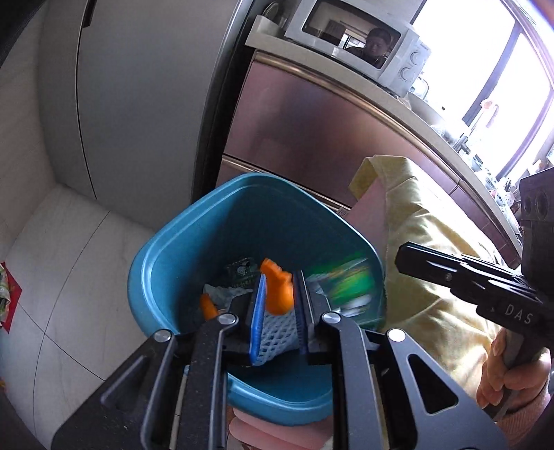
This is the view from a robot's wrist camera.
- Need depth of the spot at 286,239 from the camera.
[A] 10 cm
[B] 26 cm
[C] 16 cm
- [B]
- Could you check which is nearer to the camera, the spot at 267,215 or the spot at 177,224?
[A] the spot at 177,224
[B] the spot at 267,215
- [A]
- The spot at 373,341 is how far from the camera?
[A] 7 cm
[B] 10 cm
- [A]
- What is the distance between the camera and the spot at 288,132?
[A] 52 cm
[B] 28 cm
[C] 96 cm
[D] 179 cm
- [A]
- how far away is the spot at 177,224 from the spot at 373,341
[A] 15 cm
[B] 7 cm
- [A]
